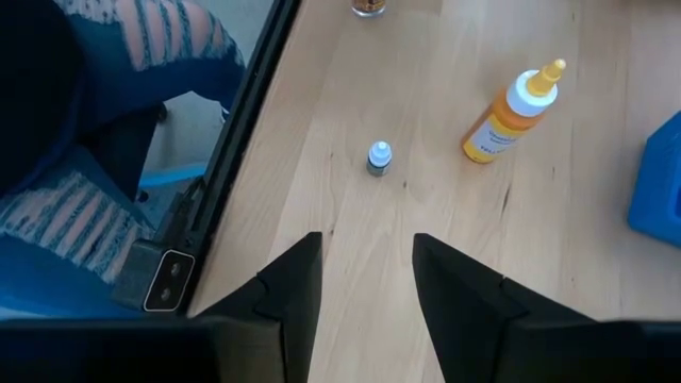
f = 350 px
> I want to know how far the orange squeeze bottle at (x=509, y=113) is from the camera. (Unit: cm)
Maybe 23.6 cm.
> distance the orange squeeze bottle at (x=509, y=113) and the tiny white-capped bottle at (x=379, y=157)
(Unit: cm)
I'd say 9.6 cm.
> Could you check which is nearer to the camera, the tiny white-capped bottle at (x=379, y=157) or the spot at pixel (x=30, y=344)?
The nearer one is the spot at pixel (x=30, y=344).
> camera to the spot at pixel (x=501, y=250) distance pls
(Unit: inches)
Close to 11.3 in.
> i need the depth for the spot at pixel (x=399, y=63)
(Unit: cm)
33.9 cm.
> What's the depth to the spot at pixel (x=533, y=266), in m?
Looks like 0.282 m.
